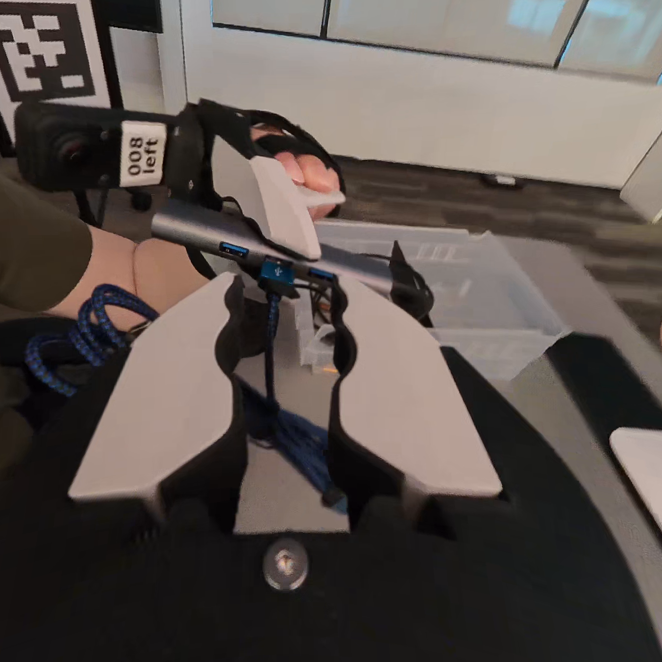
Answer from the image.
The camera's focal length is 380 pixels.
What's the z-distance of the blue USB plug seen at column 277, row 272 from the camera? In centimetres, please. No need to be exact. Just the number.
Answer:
16
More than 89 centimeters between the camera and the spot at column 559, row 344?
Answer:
no
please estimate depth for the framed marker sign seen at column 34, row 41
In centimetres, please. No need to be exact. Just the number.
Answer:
58
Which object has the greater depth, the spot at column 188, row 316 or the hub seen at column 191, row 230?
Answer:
hub seen at column 191, row 230
